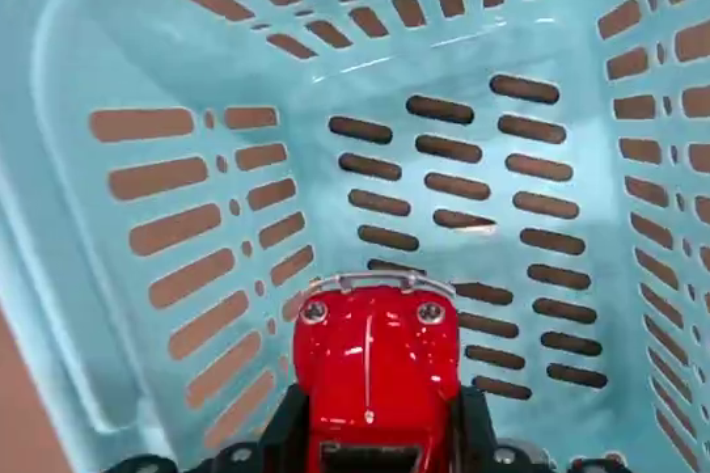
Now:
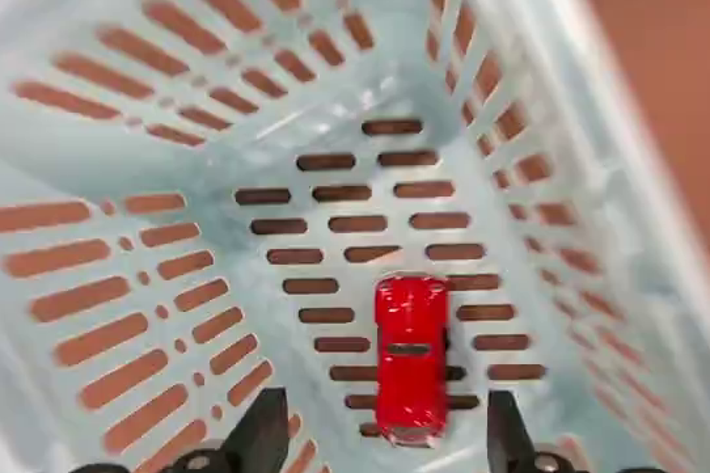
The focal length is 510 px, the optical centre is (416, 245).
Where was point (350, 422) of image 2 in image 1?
hidden
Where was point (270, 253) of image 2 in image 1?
[353, 193]
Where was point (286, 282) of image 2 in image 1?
[363, 227]
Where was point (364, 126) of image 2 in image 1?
[494, 80]
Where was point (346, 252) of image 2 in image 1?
[436, 212]
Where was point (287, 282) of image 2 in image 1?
[364, 228]
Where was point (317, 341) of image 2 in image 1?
hidden
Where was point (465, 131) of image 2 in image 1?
[609, 121]
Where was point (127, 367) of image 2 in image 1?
[212, 309]
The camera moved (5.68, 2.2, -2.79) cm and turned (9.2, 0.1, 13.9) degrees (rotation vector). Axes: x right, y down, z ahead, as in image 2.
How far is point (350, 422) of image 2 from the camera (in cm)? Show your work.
Same point in image 1: hidden, so can't triangulate
Estimated depth ≈ 33.9 cm
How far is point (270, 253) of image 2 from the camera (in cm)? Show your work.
Same point in image 1: (353, 193)
Lens distortion: small
Without the rotation = (353, 193) rotated by (-9.2, -0.1, -13.9) degrees = (351, 291)
Parallax in x = 351 - 270 = 81 px
Pixels from centre = 351 - 416 = -65 px
Depth = (focal length * move right - pixels from centre * move ahead) / parallax = (510 * 5.68 - (-65) * (-2.79)) / 81 = (2896.8 - 181.35) / 81 = 2715.45 / 81 = 33.5 cm
